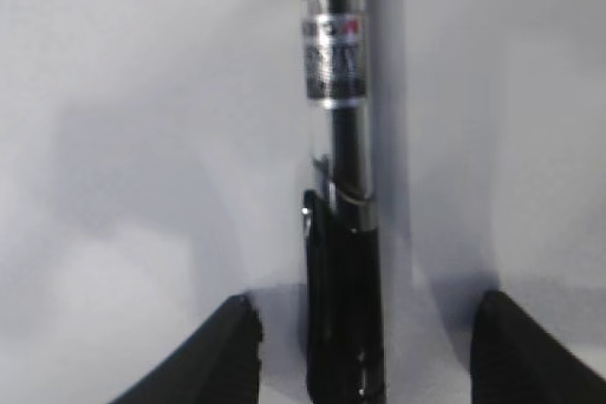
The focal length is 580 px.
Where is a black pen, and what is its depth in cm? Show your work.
Location: (345, 333)
Opposite edges: (303, 197), (373, 194)
Size in pixels = √((373 - 303)² + (197 - 194)²) = 70 px
True size ≈ 1.3 cm
Depth = focal length × true size / size in pixels = 580 × 1.3 / 70 = 10.8 cm
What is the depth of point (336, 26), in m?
0.09
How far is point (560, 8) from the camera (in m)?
0.10
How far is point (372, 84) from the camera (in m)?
0.10
